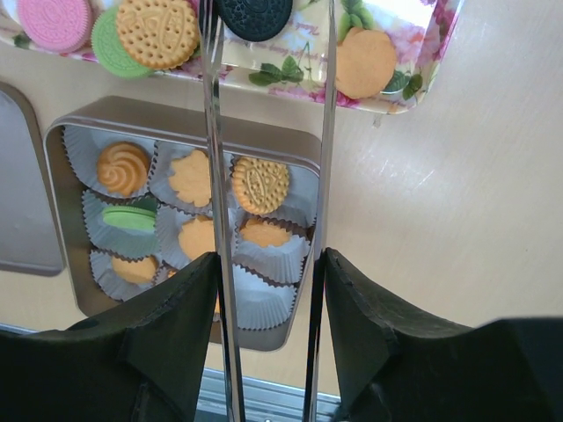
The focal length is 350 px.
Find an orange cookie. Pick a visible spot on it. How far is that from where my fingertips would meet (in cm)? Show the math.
Where the fingertips would meet: at (270, 258), depth ~ 14.9 cm
Orange cookie: at (190, 180), depth ~ 26.6 cm
Ahead = object depth - fingertip depth = 26.6 - 14.9 = 11.7 cm
Right of the fingertips ~ -6.5 cm
Down from the fingertips ~ -4.4 cm
Distance = sqrt(ahead**2 + right**2 + down**2) = sqrt(11.7**2 + (-6.5)**2 + (-4.4)**2) = 14.1 cm
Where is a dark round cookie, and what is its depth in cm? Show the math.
Location: (257, 21)
Edge pixels: (223, 21), (287, 21)
Span in the image = 287 - 223 = 64 px
Physical span ~ 3.9 cm
Distance from the camera = focal length * physical span / span in the image = 350 * 3.9 / 64 = 21.3 cm
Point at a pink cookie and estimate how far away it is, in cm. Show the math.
Location: (57, 25)
Edge pixels: (23, 26), (91, 26)
Span in the image = 91 - 23 = 68 px
Physical span ~ 4.2 cm
Distance from the camera = focal length * physical span / span in the image = 350 * 4.2 / 68 = 21.6 cm
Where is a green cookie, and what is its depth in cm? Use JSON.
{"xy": [112, 56], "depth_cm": 21.6}
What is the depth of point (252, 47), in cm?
22.9
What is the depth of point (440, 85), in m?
0.236
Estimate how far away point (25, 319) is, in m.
0.389
